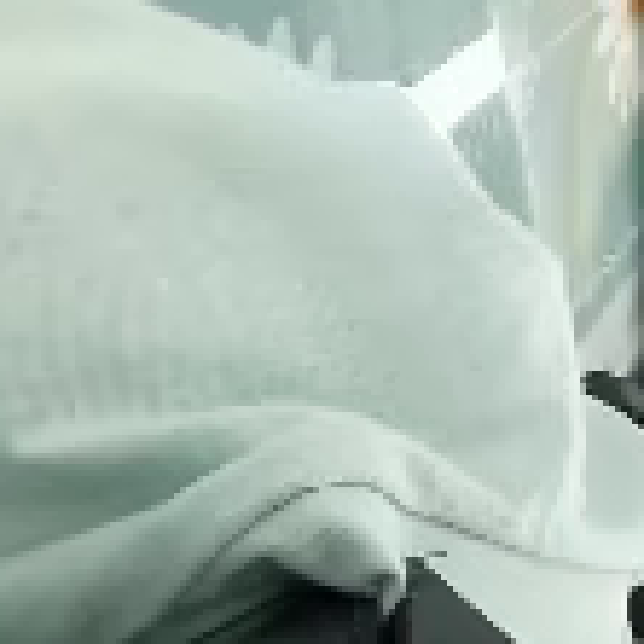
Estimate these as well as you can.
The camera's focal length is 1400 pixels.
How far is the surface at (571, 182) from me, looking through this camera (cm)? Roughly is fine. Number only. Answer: 55
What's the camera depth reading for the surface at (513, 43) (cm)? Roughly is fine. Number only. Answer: 48
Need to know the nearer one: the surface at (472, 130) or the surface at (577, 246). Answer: surface at (472, 130)
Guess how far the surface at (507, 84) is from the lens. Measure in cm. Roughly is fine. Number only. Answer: 48
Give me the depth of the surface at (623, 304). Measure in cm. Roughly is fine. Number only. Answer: 63
